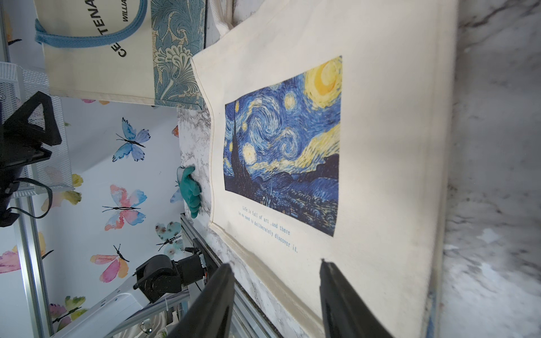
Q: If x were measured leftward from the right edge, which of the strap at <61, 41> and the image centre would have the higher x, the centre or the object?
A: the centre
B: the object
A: B
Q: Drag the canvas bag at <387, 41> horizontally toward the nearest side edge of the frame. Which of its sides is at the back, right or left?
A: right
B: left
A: B
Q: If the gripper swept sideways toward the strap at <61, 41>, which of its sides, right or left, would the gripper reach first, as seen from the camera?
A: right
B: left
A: A
